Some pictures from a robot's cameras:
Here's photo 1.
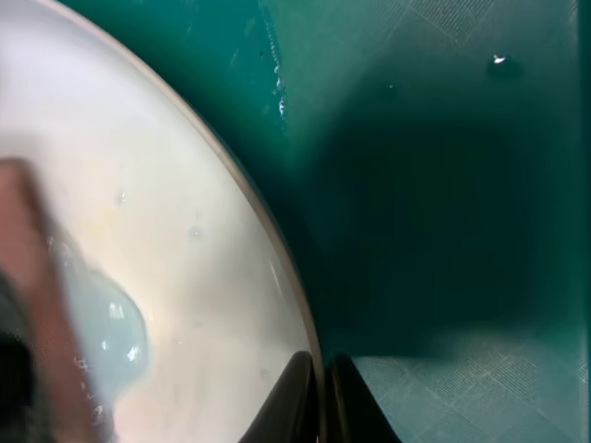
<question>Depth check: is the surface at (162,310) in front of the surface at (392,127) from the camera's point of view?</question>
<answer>no</answer>
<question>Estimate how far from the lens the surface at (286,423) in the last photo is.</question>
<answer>about 6 cm</answer>
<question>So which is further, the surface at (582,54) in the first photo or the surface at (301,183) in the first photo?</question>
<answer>the surface at (301,183) in the first photo</answer>
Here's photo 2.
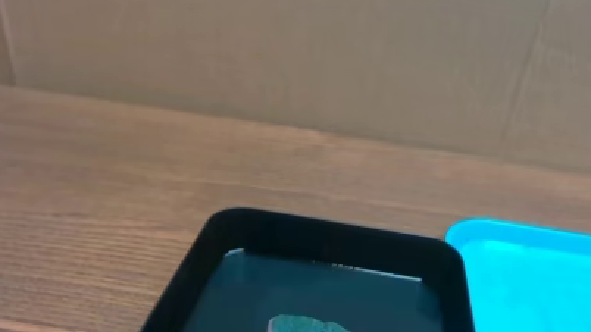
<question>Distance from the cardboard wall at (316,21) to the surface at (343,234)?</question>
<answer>about 32 cm</answer>
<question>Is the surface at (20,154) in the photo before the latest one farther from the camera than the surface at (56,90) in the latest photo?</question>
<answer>no</answer>
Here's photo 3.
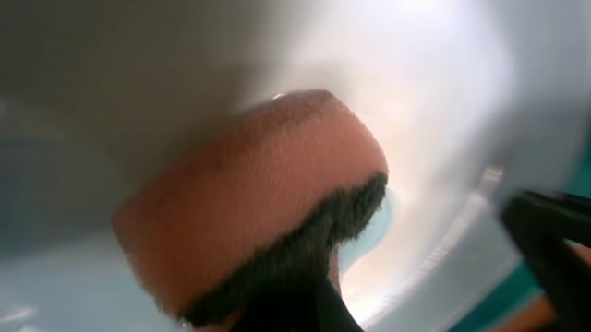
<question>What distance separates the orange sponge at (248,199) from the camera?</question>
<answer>about 6 cm</answer>
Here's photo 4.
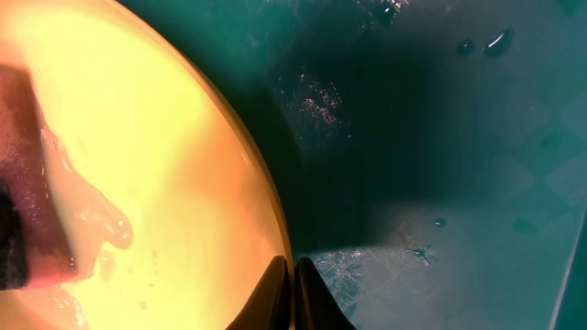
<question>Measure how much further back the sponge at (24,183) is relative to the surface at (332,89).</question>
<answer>about 4 cm</answer>
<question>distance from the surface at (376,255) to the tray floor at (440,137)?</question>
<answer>about 4 cm</answer>
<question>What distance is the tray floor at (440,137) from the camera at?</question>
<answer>about 8 cm</answer>
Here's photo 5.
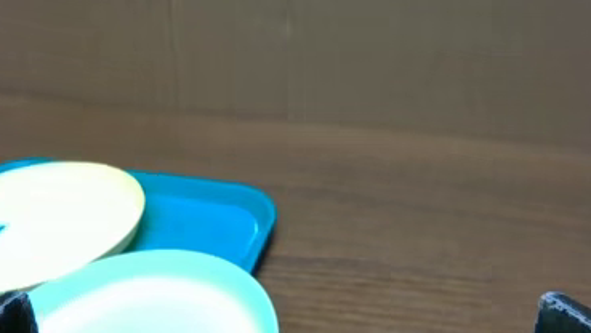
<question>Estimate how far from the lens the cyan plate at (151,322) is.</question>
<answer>about 35 cm</answer>
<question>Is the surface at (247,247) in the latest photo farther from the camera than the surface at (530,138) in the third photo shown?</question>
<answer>yes</answer>
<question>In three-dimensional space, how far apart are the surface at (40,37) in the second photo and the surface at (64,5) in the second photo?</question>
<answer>about 6 cm</answer>
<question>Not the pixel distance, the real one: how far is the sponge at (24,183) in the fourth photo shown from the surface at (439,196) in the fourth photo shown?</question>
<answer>about 16 cm</answer>
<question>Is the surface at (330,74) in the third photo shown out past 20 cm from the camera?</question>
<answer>no</answer>
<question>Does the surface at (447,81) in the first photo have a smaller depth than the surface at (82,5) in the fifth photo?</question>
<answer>yes</answer>
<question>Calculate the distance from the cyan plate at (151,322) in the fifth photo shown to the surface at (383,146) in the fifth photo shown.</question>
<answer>about 34 cm</answer>
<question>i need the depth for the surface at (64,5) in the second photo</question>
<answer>about 64 cm</answer>
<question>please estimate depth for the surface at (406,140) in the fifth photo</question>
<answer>about 61 cm</answer>
